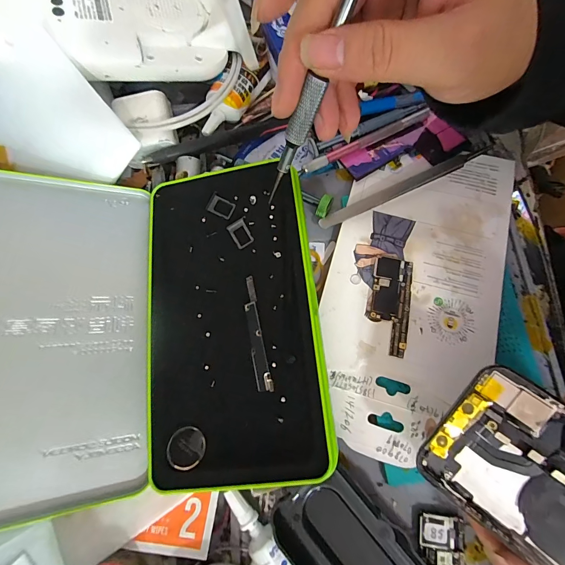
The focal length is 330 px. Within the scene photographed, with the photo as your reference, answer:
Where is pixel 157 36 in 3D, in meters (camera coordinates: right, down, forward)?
(-0.089, -0.176, 0.231)

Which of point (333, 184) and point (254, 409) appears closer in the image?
point (254, 409)

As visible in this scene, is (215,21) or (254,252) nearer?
(254,252)

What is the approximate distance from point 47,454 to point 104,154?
0.186 meters

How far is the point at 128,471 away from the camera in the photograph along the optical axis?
0.634 feet

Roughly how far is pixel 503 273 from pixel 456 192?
6.9 centimetres

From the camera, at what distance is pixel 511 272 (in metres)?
0.237

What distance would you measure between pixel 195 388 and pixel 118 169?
6.29 inches

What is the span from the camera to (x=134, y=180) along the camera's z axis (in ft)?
0.856

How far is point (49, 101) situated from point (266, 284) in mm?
185

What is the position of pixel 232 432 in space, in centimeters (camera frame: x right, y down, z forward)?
(-2.7, 8.3, 18.6)

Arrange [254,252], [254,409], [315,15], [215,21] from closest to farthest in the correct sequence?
[315,15] < [254,409] < [254,252] < [215,21]

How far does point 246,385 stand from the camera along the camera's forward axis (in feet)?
0.632

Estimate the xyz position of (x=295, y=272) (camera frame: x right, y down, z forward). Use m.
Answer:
(0.008, -0.006, 0.201)

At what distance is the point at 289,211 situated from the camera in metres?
0.210

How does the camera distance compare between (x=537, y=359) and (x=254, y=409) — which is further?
(x=537, y=359)

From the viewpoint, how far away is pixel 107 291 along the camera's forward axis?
21.7 cm

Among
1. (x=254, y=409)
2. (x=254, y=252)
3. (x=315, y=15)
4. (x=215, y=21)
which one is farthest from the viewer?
(x=215, y=21)

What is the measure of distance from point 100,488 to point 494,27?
0.288m

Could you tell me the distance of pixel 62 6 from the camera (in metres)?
0.216

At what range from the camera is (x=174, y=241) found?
0.739 feet

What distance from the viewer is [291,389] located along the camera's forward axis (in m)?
0.186

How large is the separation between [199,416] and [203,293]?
73 mm
